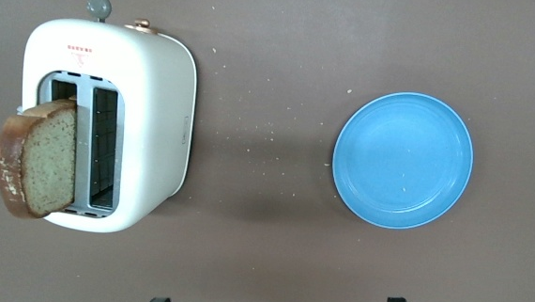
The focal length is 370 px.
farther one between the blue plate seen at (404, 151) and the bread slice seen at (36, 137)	The blue plate
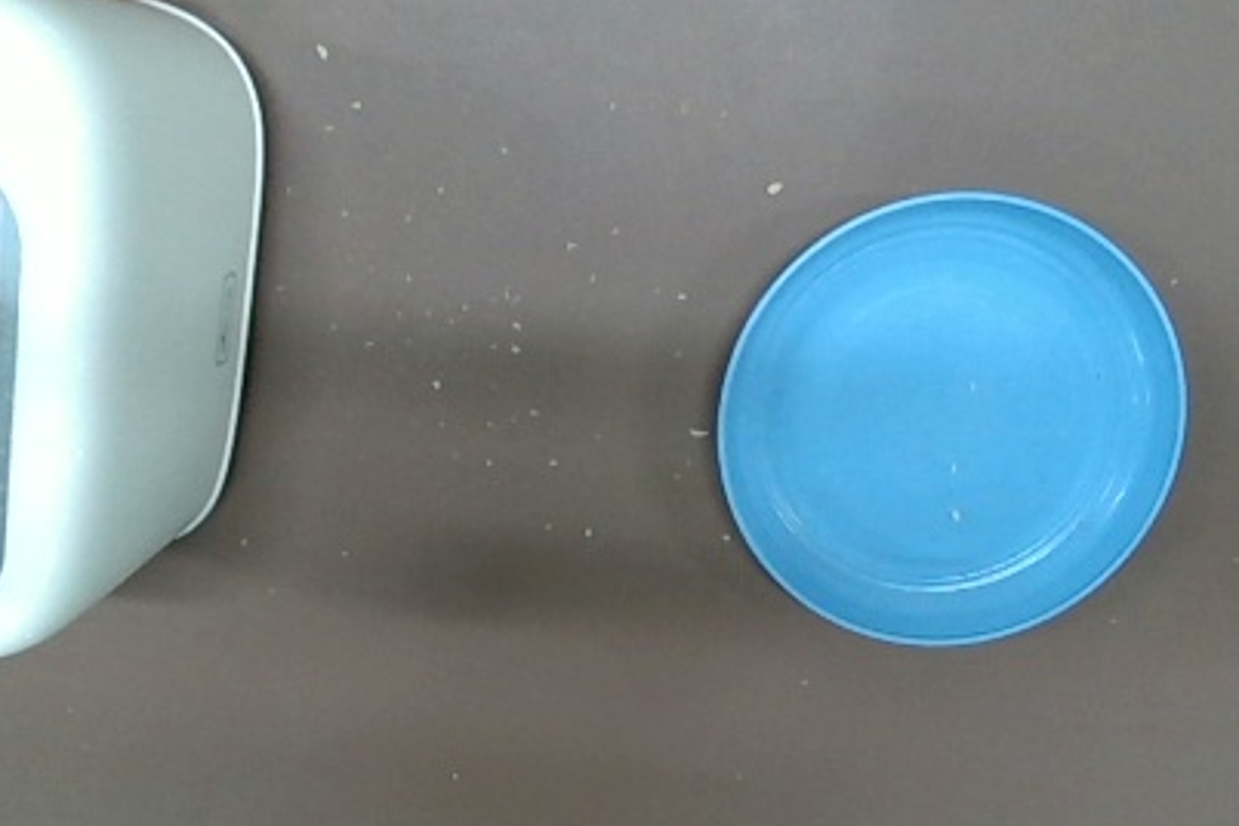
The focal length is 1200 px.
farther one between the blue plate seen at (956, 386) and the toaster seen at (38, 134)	The blue plate
